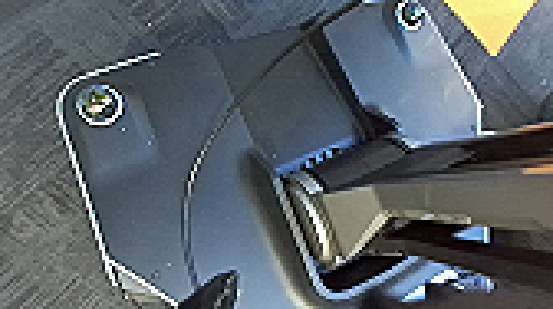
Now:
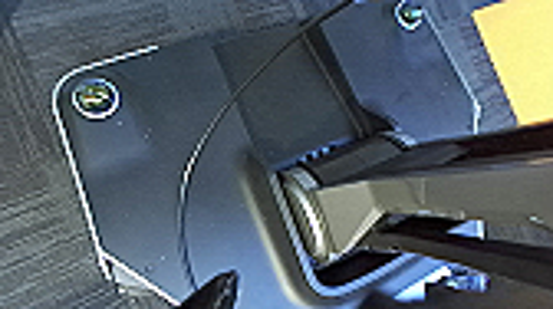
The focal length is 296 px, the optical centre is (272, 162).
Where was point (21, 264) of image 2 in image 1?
out of view
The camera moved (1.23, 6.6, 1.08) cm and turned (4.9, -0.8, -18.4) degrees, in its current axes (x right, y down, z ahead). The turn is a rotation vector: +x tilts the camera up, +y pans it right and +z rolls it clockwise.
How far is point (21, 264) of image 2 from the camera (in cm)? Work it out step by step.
Match in image 1: out of view, so can't triangulate
Depth ≈ 54.6 cm
